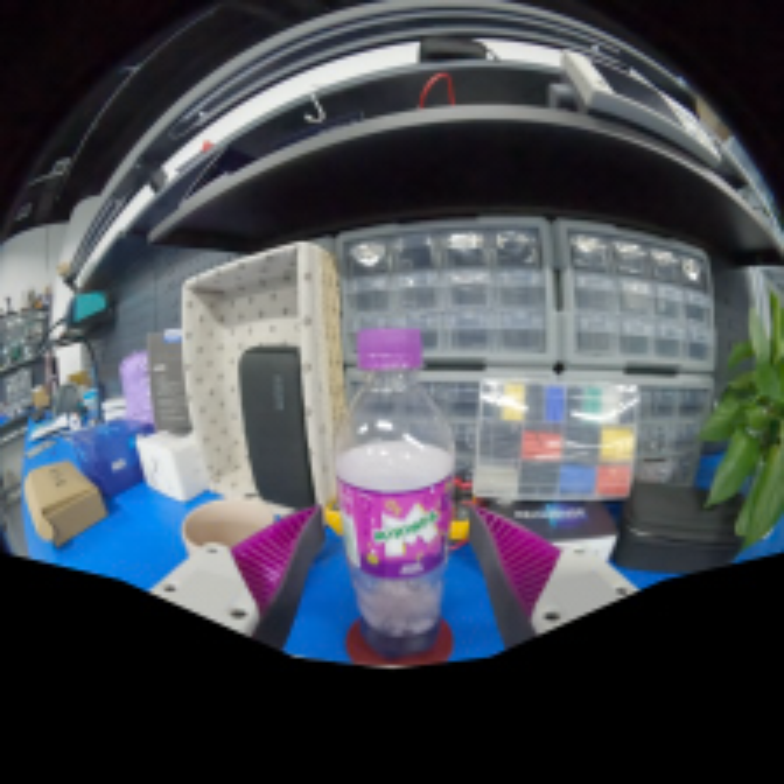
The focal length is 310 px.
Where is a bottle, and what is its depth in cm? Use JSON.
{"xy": [397, 446], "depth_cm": 12.2}
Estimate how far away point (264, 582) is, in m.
0.083
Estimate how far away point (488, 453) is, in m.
0.314
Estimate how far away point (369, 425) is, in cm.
12.7
